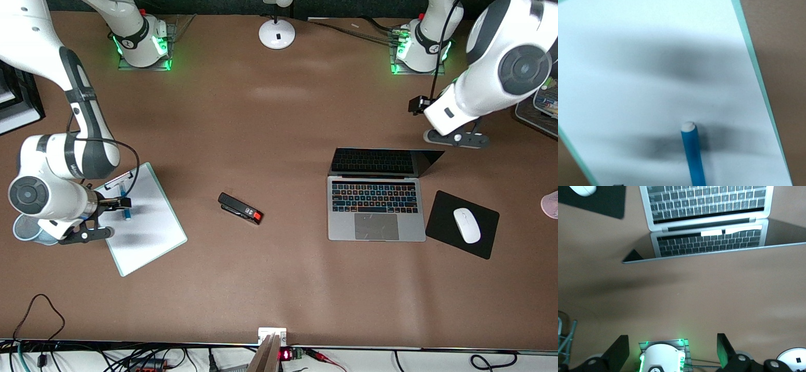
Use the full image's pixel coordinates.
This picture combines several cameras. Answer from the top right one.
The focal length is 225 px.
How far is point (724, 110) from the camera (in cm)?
24.1
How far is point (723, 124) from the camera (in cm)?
24.6
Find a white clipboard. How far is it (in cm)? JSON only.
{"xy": [649, 80], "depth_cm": 22.7}
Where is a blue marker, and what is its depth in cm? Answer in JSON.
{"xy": [695, 165], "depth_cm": 24.6}
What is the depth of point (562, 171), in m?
0.257
